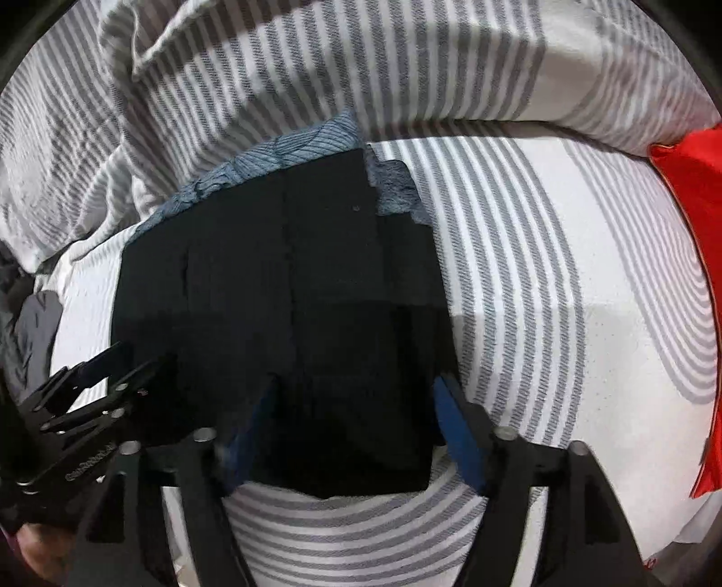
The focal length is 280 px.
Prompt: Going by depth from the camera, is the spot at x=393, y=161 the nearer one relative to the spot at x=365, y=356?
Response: no

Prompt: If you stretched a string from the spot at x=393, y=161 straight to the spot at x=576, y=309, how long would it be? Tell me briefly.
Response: Looks like 15.7 cm.

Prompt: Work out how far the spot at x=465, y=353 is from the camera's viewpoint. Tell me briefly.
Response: It's roughly 15.5 cm from the lens.

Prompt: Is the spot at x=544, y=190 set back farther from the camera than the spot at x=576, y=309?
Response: yes

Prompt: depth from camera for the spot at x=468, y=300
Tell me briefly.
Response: I'd estimate 16.3 cm.

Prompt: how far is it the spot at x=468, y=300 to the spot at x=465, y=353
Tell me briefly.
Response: About 3.3 cm apart.

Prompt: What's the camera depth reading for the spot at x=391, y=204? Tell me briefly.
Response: 14.3 cm or so.

